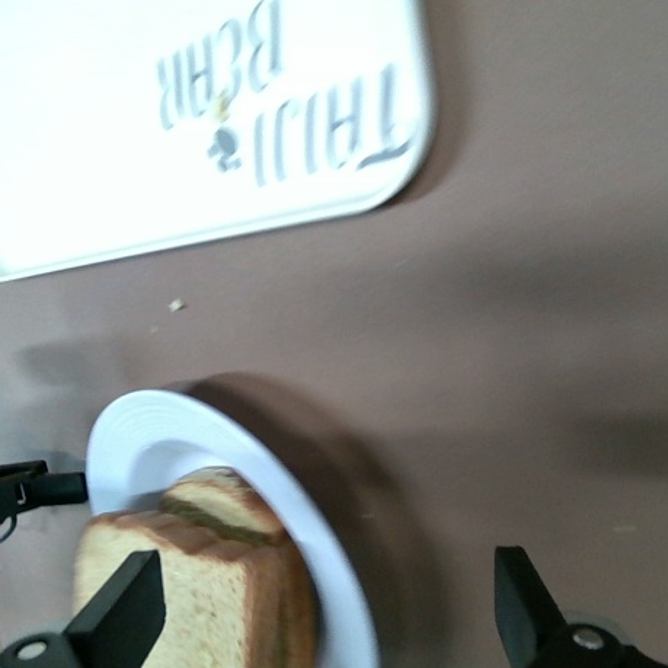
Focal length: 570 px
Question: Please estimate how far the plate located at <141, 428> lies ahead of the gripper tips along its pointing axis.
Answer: It's 0.143 m.

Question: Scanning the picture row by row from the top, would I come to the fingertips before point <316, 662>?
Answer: Yes.

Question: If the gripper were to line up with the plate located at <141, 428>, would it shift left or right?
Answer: Easy: left.

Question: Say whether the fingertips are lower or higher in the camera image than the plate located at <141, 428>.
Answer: In the camera image, the fingertips appear lower than the plate located at <141, 428>.

